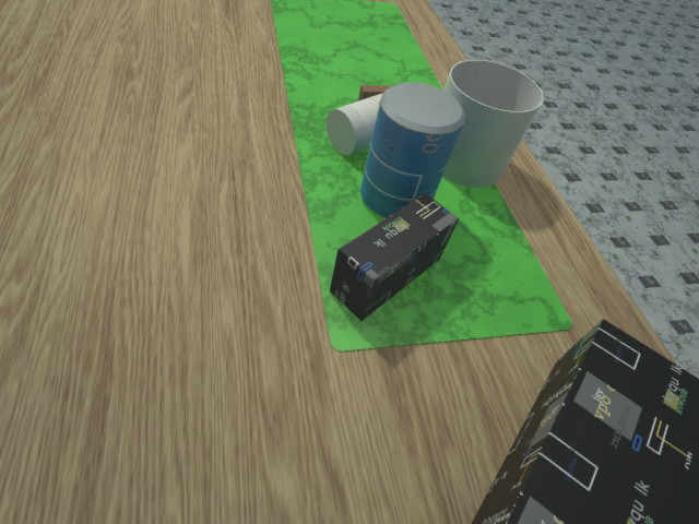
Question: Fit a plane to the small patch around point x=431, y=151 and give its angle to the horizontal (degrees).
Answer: 90 deg

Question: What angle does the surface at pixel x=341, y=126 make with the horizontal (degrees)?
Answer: 90 deg

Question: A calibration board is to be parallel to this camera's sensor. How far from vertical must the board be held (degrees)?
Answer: 50 deg

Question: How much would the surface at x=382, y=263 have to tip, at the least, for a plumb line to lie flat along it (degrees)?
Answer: 90 deg

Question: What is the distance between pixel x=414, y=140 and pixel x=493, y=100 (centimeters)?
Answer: 20cm

